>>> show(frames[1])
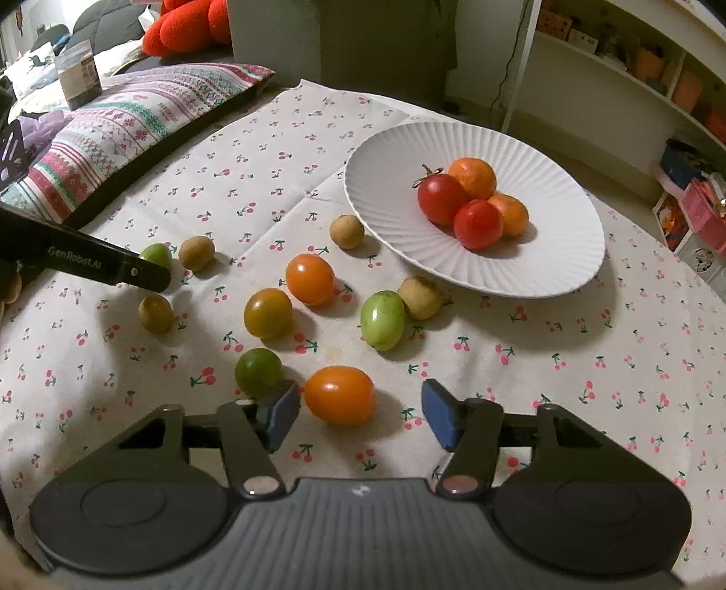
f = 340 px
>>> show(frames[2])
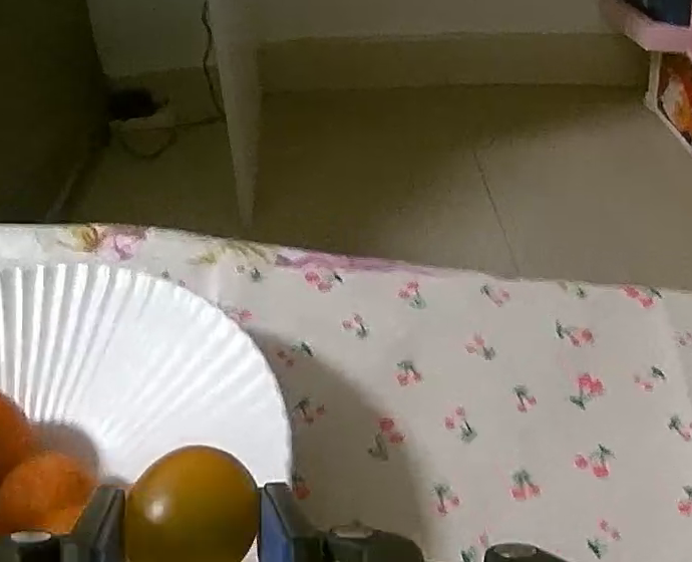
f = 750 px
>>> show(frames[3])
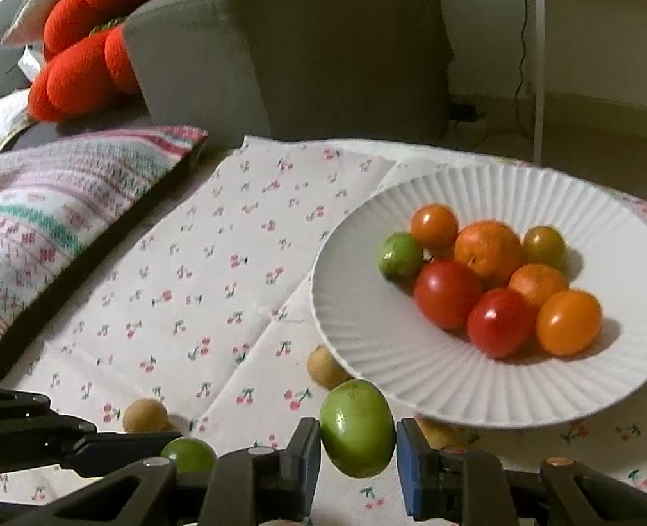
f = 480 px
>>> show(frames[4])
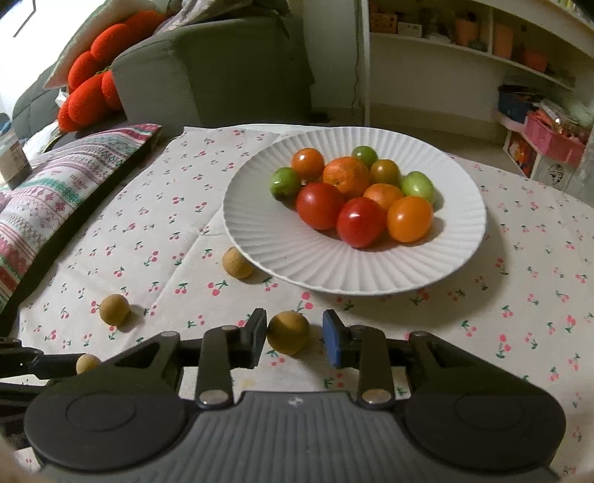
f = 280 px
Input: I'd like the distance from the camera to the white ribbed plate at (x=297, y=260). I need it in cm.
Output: Around 17.4 cm.
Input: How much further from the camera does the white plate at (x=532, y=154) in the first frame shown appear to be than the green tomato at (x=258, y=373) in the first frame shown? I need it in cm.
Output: Around 9.6 cm.
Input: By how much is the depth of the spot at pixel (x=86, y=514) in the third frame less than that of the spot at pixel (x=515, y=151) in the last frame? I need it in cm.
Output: 77.2 cm.
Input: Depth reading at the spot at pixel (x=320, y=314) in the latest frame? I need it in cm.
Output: Around 17.9 cm.
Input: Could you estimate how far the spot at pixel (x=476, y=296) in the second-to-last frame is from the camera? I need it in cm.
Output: Around 24.1 cm.
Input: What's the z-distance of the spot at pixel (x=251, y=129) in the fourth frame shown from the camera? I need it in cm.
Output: Around 38.2 cm.
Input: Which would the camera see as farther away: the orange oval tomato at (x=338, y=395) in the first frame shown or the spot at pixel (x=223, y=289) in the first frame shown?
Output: The spot at pixel (x=223, y=289) in the first frame shown.
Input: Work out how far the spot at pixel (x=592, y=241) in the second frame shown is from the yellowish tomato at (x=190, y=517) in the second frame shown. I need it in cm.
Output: Around 87.4 cm.
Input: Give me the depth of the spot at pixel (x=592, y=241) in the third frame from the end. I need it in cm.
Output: Around 92.3 cm.
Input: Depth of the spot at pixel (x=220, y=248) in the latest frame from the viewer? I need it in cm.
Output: Around 23.2 cm.
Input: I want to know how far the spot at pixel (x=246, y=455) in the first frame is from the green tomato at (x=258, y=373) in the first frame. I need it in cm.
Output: Around 10.6 cm.
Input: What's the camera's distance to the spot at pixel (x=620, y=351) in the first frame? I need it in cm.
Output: Around 20.0 cm.
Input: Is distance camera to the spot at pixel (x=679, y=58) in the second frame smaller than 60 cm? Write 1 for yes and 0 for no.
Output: 0
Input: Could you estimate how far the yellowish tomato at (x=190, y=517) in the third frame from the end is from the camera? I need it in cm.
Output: Around 12.6 cm.
